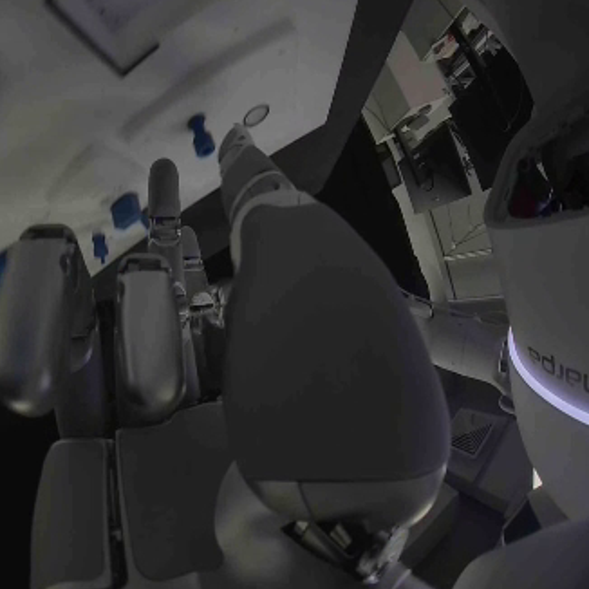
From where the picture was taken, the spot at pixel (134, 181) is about 5.7 inches away.
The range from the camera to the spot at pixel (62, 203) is 4.2 inches.
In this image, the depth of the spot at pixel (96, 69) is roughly 2.3 inches.
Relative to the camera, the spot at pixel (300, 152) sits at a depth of 12.4 inches.
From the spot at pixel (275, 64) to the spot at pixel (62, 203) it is 6.4 inches.
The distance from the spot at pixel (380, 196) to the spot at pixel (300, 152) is 46.4 inches.
